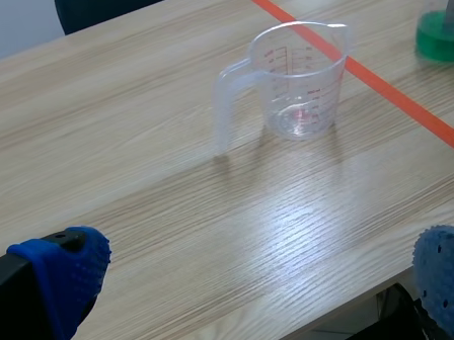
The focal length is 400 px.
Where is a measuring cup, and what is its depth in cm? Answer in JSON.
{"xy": [295, 78], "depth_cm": 33.9}
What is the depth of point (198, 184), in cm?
39.2
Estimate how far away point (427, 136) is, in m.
0.39
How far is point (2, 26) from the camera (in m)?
0.84
